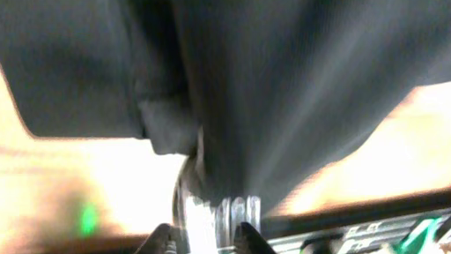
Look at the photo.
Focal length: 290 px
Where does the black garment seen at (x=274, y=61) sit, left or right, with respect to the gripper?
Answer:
Right
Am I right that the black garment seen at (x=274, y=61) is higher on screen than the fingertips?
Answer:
Yes
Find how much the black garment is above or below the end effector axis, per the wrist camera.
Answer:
Up 1.6 inches
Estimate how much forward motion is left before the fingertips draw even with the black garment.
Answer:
3.4 inches
